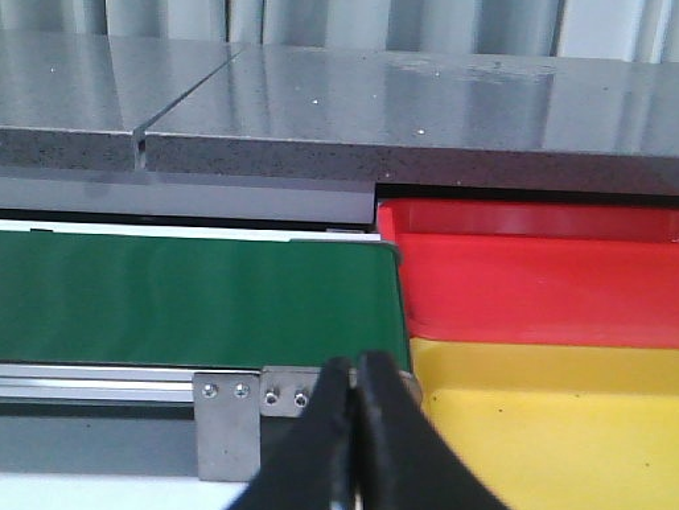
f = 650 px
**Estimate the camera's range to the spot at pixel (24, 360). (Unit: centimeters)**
32.9 centimeters.

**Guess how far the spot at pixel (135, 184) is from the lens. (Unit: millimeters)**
639 millimeters.

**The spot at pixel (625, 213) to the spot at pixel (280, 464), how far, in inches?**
24.4 inches.

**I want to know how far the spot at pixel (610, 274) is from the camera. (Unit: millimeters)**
578 millimeters.

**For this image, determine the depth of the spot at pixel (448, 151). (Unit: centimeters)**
59.9 centimeters.

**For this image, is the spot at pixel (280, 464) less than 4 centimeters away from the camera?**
No.

